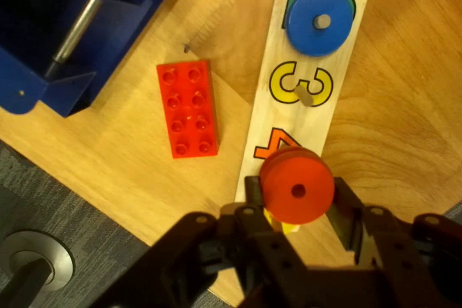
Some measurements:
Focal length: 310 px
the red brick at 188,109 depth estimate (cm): 20
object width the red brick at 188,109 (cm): 3
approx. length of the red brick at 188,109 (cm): 6
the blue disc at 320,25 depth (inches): 7
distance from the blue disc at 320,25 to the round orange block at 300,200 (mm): 95
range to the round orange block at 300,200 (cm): 17
